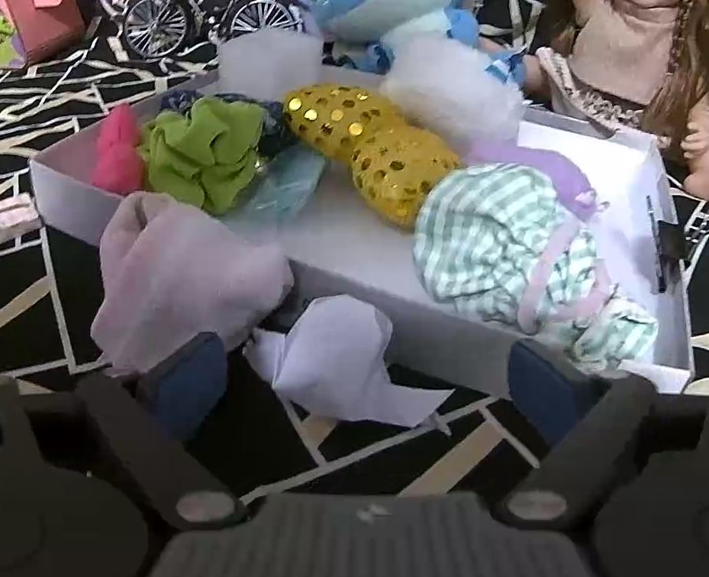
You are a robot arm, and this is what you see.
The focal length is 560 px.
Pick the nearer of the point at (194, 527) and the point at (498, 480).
point at (194, 527)
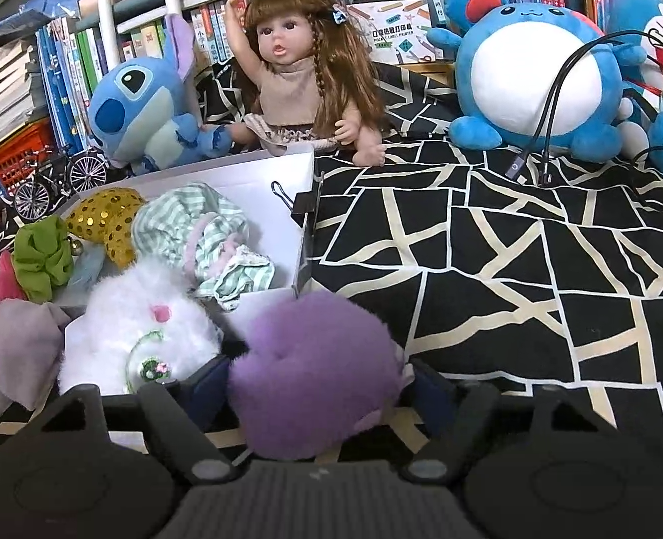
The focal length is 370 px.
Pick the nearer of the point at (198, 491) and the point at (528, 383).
point at (198, 491)
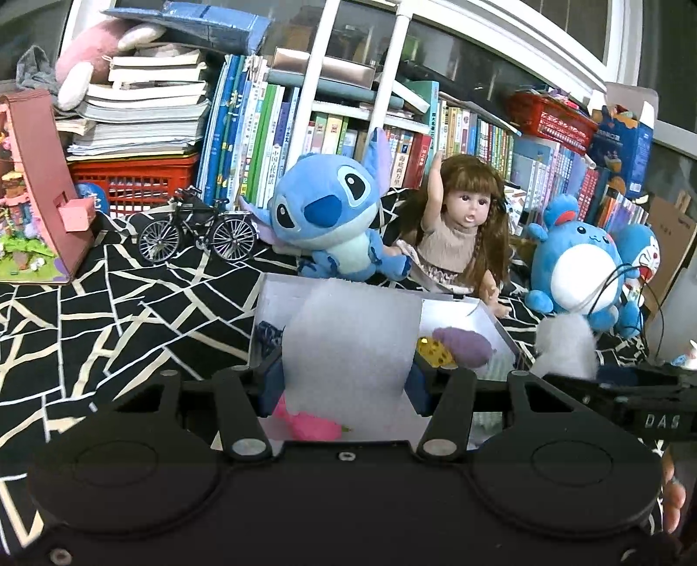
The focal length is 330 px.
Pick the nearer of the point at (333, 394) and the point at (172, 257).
point at (333, 394)
